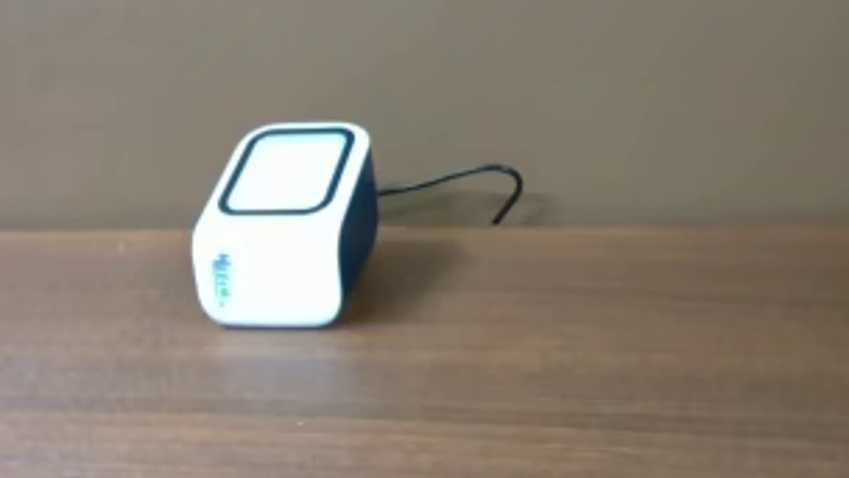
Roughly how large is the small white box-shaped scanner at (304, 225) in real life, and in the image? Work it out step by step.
True size ≈ 10.3 cm
Edge pixels: (196, 225), (375, 225)
Size in the image = 375 − 196 = 179 px
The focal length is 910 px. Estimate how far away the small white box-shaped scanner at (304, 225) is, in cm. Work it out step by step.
Depth = focal length × true size / size in the image = 910 × 10.3 / 179 = 52.4 cm
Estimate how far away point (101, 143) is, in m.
0.676
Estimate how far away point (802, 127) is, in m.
0.595
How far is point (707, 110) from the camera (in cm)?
60.0
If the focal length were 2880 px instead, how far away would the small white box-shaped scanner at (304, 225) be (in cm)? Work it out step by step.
Depth = focal length × true size / size in the image = 2880 × 10.3 / 179 = 165.7 cm
